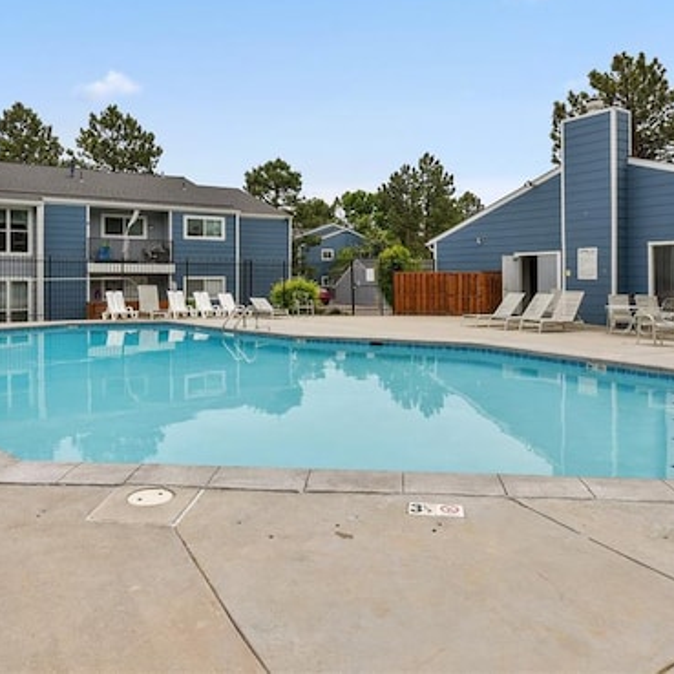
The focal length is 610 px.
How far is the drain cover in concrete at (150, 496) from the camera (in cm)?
335.7
